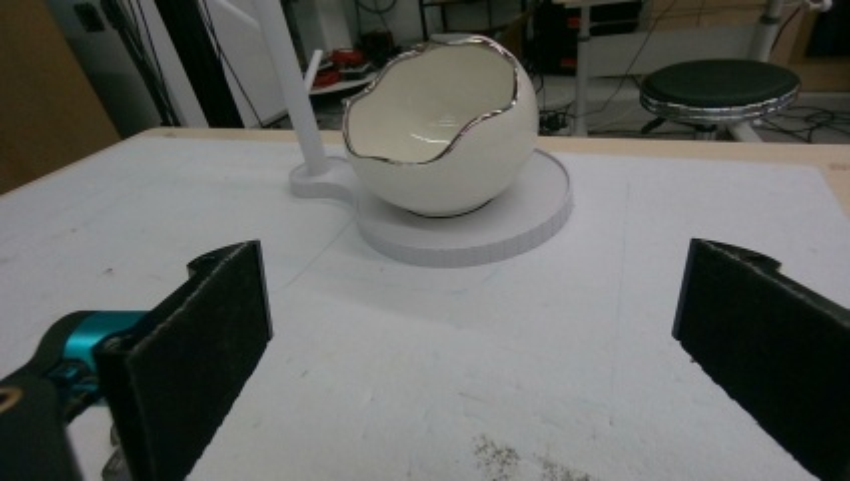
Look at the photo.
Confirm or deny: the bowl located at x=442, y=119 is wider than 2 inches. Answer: Yes.
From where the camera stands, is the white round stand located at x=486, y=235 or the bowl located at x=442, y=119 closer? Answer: The white round stand is in front.
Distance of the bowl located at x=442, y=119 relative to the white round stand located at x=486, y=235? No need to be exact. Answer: ~0.11 meters
